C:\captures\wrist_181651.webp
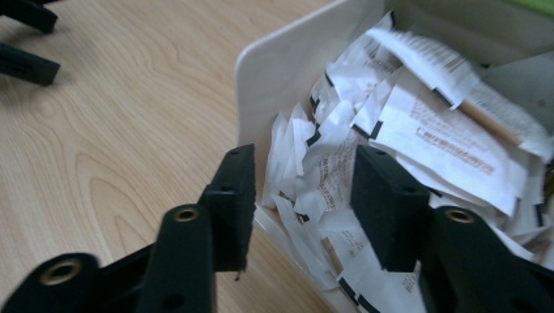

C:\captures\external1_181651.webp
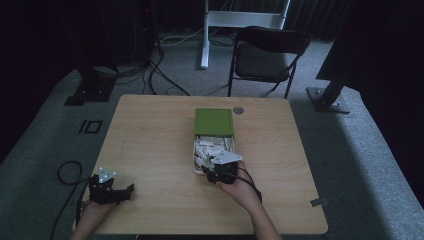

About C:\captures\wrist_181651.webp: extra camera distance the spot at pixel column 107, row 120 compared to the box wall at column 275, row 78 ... 4 in.
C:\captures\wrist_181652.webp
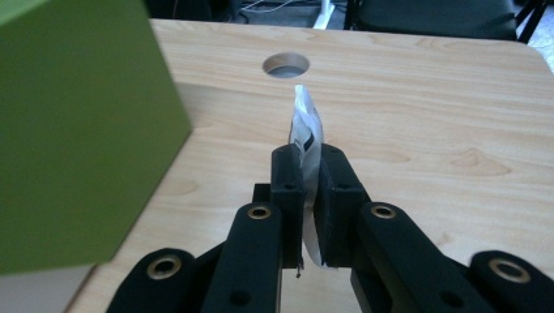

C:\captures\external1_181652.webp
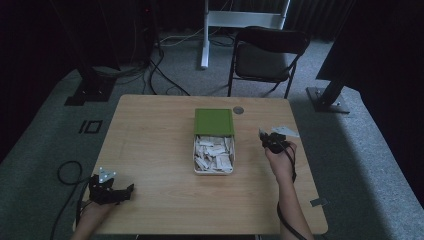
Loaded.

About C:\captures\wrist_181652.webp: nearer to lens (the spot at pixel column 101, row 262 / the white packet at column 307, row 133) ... The white packet at column 307, row 133.
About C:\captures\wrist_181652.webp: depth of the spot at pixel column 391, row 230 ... 3 in.
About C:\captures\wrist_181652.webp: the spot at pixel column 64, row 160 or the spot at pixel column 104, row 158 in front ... The spot at pixel column 64, row 160.
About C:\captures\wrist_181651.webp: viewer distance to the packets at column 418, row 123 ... 5 in.
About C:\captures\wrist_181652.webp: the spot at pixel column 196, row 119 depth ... 10 in.
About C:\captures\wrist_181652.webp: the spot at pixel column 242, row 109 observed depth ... 10 in.
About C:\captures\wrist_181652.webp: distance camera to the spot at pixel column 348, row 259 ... 3 in.
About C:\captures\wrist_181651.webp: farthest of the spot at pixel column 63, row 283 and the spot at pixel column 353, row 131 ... The spot at pixel column 353, row 131.
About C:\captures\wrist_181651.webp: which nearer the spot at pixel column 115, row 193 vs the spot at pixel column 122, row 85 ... The spot at pixel column 115, row 193.
